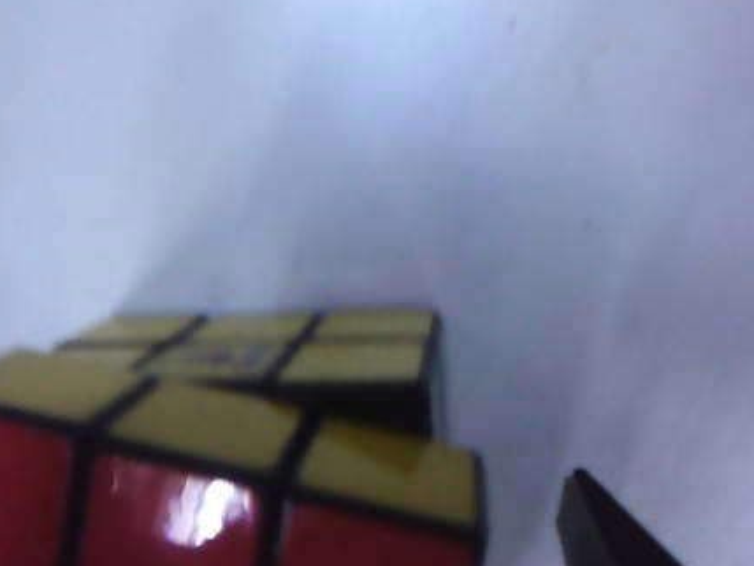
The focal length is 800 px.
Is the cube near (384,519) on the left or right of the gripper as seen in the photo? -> right
